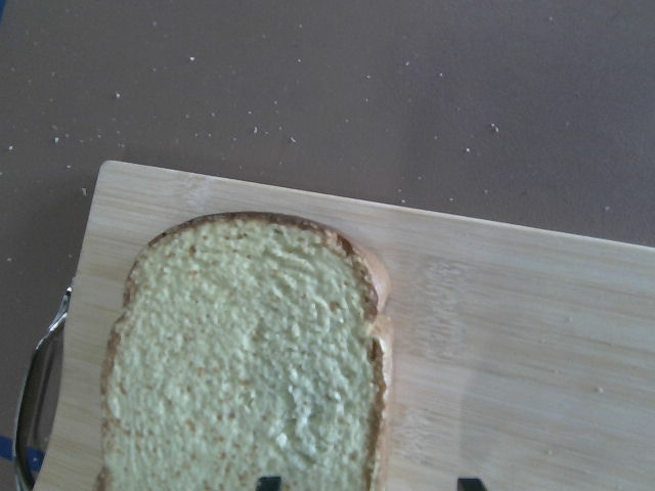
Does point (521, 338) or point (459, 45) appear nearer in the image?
point (521, 338)

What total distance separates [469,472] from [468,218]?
0.309 ft

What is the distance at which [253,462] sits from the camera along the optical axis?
0.563 ft

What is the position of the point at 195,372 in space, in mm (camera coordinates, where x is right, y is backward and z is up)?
(-50, -179, -49)

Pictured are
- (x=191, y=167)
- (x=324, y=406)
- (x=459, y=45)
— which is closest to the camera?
(x=324, y=406)

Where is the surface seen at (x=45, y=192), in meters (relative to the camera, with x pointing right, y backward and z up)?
(-0.148, -0.247, 0.027)

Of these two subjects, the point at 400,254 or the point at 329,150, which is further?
the point at 329,150

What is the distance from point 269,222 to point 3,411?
0.18 m

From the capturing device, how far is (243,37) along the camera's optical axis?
0.748 ft

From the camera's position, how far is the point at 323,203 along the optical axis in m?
0.20

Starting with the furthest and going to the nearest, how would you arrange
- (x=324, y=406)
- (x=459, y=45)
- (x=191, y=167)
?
(x=191, y=167) → (x=459, y=45) → (x=324, y=406)

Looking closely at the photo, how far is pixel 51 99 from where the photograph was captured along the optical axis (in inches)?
9.91

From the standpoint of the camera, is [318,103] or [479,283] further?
[318,103]

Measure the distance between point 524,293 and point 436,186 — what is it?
0.06 m

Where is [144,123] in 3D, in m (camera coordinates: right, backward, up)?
(-0.092, -0.237, 0.060)

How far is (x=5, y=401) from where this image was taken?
0.787 ft

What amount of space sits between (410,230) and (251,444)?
10.0cm

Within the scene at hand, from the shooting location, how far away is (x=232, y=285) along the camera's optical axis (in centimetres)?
17.9

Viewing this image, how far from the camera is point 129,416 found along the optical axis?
7.25 inches

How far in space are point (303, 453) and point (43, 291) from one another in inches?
6.43

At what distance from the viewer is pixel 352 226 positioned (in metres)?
0.19

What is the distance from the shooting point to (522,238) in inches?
6.98

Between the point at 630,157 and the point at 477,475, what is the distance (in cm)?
13.5
